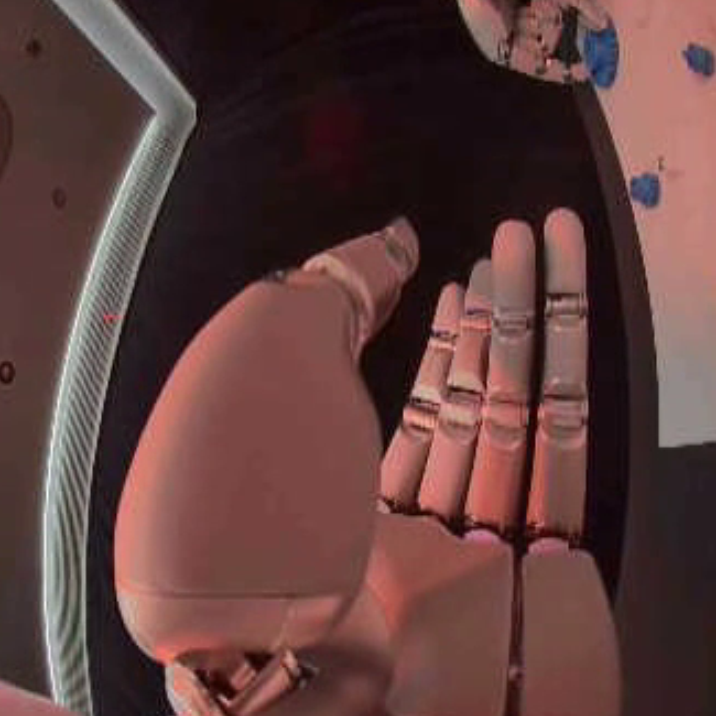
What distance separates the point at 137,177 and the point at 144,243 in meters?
0.261

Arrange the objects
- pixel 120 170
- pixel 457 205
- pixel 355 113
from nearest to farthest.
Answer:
pixel 457 205
pixel 355 113
pixel 120 170

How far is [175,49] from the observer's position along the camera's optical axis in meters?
1.031

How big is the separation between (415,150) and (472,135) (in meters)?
0.136

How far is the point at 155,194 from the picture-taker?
1112 mm

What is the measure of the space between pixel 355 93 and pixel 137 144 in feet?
3.605

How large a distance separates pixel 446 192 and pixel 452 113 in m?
0.196

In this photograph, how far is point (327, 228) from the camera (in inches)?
26.79

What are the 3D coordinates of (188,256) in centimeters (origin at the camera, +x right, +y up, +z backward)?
(-59.2, 27.7, -91.4)

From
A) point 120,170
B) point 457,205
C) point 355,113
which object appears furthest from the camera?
point 120,170

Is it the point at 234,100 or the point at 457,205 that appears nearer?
the point at 457,205

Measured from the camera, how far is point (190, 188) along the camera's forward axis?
102.4 centimetres

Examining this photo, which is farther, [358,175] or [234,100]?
[234,100]

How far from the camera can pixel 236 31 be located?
93.9 cm

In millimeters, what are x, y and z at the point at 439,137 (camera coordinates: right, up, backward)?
(190, 406, -598)

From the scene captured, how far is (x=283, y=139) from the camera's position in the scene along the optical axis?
826mm

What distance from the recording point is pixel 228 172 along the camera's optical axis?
0.920m

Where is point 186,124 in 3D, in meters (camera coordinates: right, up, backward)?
(-0.902, 0.965, -1.207)

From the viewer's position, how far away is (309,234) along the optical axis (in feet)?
2.291

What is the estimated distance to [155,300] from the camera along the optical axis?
96.0 cm

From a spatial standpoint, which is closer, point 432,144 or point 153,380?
point 432,144

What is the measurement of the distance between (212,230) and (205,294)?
0.634 feet

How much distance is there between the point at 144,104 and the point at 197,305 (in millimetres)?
1048
